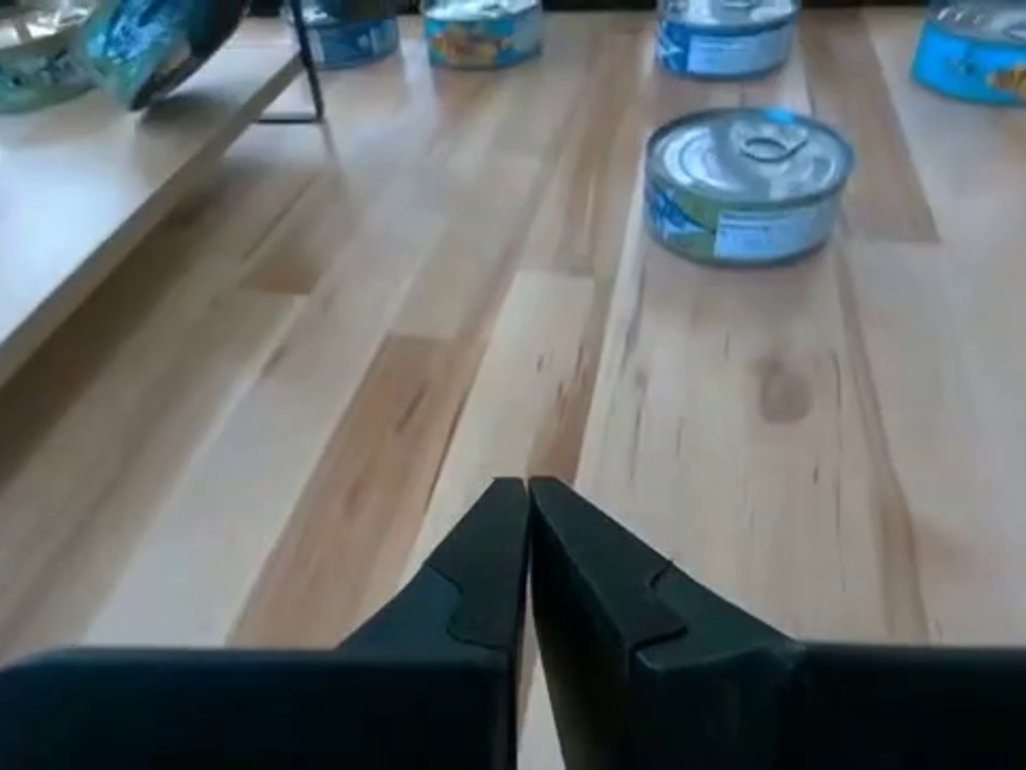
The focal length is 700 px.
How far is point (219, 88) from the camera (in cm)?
37.9
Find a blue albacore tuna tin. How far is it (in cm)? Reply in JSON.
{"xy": [723, 39], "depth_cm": 41.2}
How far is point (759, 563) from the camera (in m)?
0.20
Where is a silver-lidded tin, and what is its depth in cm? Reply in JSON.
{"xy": [5, 50], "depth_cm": 36.0}
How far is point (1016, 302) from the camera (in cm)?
26.2
